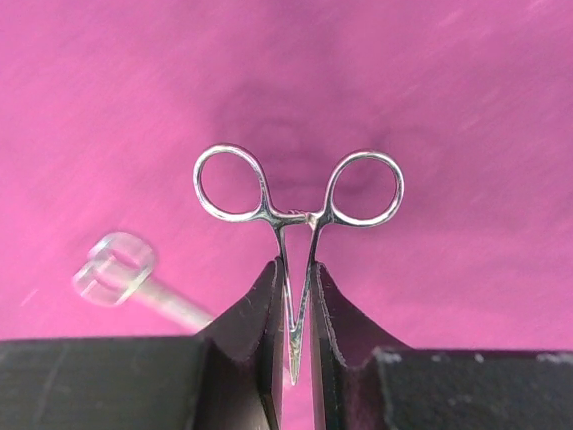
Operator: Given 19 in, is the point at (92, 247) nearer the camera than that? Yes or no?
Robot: Yes.
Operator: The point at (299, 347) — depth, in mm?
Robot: 178 mm.
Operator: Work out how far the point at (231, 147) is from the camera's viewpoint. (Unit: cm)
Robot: 13.7 cm.
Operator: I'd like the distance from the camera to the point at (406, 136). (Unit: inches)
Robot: 5.1 in.
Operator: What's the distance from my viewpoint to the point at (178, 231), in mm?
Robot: 176 mm.
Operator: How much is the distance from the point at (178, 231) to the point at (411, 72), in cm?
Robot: 11.5 cm.
